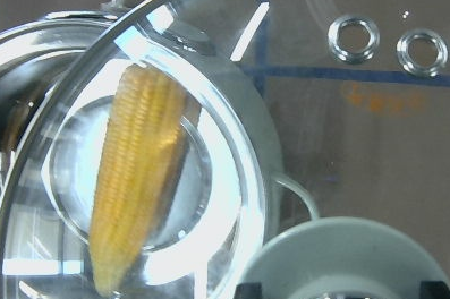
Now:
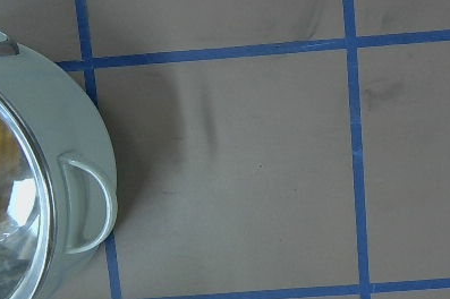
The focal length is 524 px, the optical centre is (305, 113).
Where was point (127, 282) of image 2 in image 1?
out of view
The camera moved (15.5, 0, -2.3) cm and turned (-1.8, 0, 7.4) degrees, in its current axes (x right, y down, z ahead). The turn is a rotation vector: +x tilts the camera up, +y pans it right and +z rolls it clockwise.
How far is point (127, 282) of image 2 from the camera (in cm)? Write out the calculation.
In image 1: out of view, so can't triangulate
Estimated depth ≈ 51.2 cm
